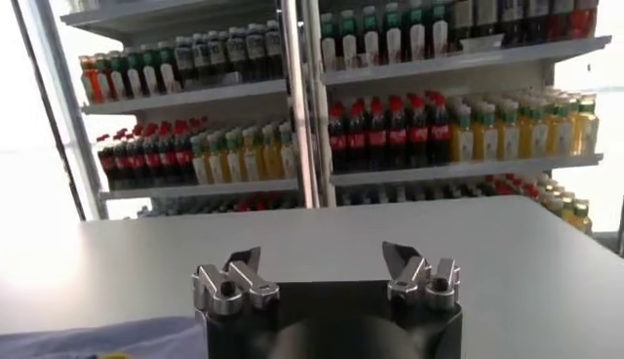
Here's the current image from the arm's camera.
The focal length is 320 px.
For this image, determine the depth of the spot at (201,108). Measure in feet.
=> 5.1
What's the camera's distance to the spot at (171,131) (feet)?
=> 4.4
what is distance of the spot at (185,61) to the camera
Measure in feet.
=> 4.0
From where this photo was taken, how far away is the spot at (165,228) (feet)?
=> 2.2
Tell me the distance between the camera and the spot at (347,45). Measure in feet.
=> 3.6
What's the camera's distance to the spot at (35,122) (feet)?
=> 6.9
